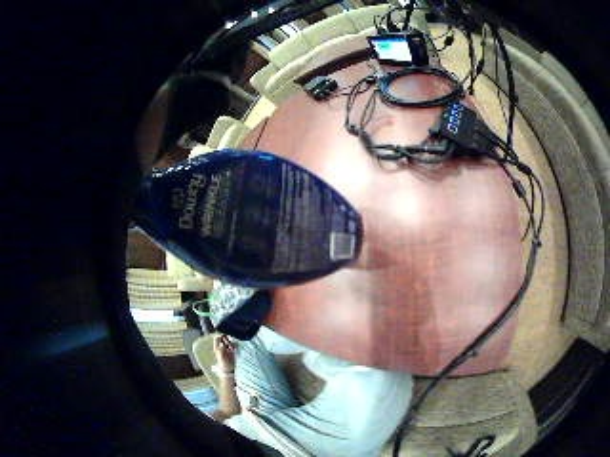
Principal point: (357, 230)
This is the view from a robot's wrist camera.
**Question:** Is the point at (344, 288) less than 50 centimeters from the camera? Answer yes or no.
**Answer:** Yes

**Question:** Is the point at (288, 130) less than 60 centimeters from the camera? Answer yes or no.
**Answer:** Yes

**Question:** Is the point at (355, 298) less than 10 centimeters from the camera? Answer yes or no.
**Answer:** No

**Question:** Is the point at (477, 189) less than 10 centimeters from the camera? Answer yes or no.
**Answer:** No

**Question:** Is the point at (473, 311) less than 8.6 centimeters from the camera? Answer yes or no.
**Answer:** No

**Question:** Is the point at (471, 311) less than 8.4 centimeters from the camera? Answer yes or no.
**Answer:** No

